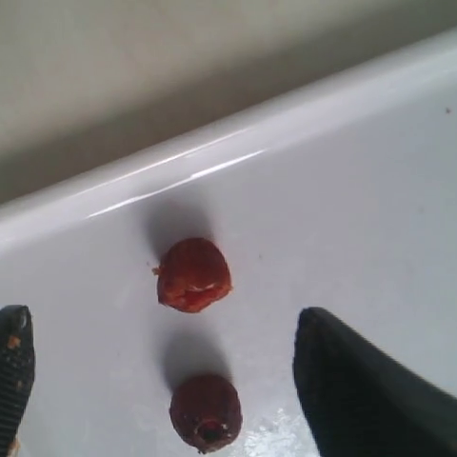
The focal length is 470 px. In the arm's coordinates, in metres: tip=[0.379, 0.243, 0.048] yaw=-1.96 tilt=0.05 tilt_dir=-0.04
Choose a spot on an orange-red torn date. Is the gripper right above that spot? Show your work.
Orange-red torn date: at (192, 273)
Where the gripper would land: (163, 251)
Gap right in the picture: about 0.011 m
Gap up in the picture: about -0.003 m
Picture right, in the arm's axes = (cos(yaw), sin(yaw)) = (cos(-1.96), sin(-1.96)) = (-0.379, -0.925)
Picture up, in the arm's axes = (-sin(yaw), cos(yaw)) = (0.925, -0.379)
Move = gap right * picture right + gap up * picture up = 0.011 * (-0.379, -0.925) + (-0.003) * (0.925, -0.379) = (-0.007, -0.009) m
Target = tip + move = (0.379, 0.243) + (-0.007, -0.009) = (0.372, 0.234) m
Length of the move = sqrt((-0.007)^2 + (-0.009)^2) = 0.011 m
Lined up (within 0.02 m)? 0.011 < 0.02, so yes
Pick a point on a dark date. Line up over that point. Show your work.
Dark date: at (206, 412)
Where the gripper would land: (163, 251)
Gap right in the picture: about 0.018 m
Gap up in the picture: about -0.061 m
Picture right, in the arm's axes = (cos(yaw), sin(yaw)) = (cos(-1.96), sin(-1.96)) = (-0.379, -0.925)
Picture up, in the arm's axes = (-sin(yaw), cos(yaw)) = (0.925, -0.379)
Move = gap right * picture right + gap up * picture up = 0.018 * (-0.379, -0.925) + (-0.061) * (0.925, -0.379) = (-0.063, 0.006) m
Target = tip + move = (0.379, 0.243) + (-0.063, 0.006) = (0.316, 0.249) m
Length of the move = sqrt((-0.063)^2 + 0.006^2) = 0.063 m
Lined up before the move (within 0.02 m)? 0.063 >= 0.02, so no
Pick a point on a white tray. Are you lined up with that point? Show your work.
White tray: at (356, 153)
Where the gripper would land: (163, 251)
Gap right in the picture: about 0.070 m
Gap up in the picture: about 0.036 m
Picture right, in the arm's axes = (cos(yaw), sin(yaw)) = (cos(-1.96), sin(-1.96)) = (-0.379, -0.925)
Picture up, in the arm's axes = (-sin(yaw), cos(yaw)) = (0.925, -0.379)
Move = gap right * picture right + gap up * picture up = 0.070 * (-0.379, -0.925) + 0.036 * (0.925, -0.379) = (0.007, -0.078) m
Target = tip + move = (0.379, 0.243) + (0.007, -0.078) = (0.386, 0.165) m
Length of the move = sqrt(0.007^2 + (-0.078)^2) = 0.078 m
Lined up (within 0.02 m)? 0.078 >= 0.02, so no
